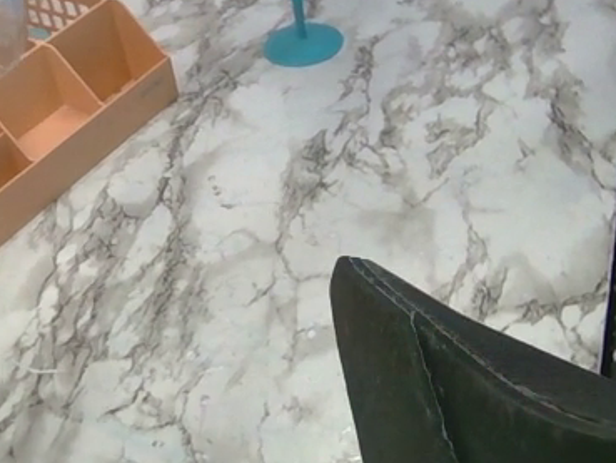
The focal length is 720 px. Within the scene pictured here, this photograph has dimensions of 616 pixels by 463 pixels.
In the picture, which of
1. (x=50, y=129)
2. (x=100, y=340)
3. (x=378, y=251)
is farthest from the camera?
(x=50, y=129)

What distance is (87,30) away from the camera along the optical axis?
60.2 centimetres

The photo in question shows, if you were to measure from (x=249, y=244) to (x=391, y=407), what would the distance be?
0.39m

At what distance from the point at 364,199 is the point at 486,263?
3.75 inches

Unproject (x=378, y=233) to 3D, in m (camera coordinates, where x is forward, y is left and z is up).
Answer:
(0.509, -0.045, 0.000)

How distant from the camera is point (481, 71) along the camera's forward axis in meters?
0.63

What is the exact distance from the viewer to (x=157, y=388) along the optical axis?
0.43m

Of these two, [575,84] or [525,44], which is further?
[525,44]

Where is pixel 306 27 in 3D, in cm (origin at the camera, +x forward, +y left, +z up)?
(67.9, 0.3, 19.1)

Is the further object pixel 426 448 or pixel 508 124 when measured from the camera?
pixel 508 124

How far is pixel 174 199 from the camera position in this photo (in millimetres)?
549

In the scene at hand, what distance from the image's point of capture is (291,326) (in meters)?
0.46

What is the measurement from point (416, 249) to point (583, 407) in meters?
0.42

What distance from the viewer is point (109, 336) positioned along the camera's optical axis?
0.46 m

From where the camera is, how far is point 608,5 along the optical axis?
26.72 inches

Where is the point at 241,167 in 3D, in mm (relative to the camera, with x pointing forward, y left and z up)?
(568, 53, 50)

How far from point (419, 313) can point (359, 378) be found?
0.092ft

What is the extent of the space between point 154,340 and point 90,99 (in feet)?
0.77

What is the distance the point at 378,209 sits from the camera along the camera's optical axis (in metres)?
0.53

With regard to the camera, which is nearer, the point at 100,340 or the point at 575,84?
the point at 100,340

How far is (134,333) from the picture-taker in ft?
1.51

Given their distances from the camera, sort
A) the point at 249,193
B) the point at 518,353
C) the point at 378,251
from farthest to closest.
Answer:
the point at 249,193 → the point at 378,251 → the point at 518,353

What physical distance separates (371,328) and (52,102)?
21.08 inches
